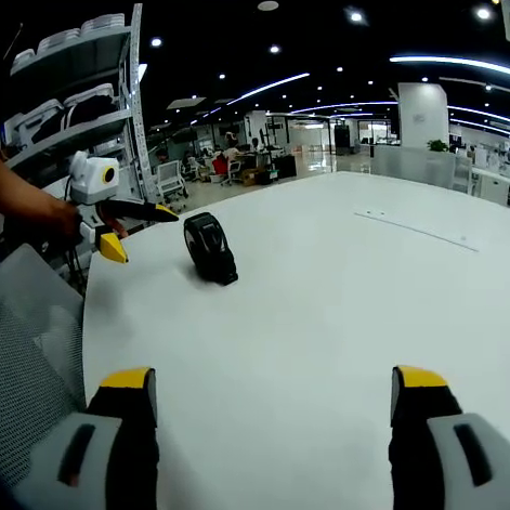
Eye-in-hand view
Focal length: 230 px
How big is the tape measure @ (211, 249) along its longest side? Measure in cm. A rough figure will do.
11
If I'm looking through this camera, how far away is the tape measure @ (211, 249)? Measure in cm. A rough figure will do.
30
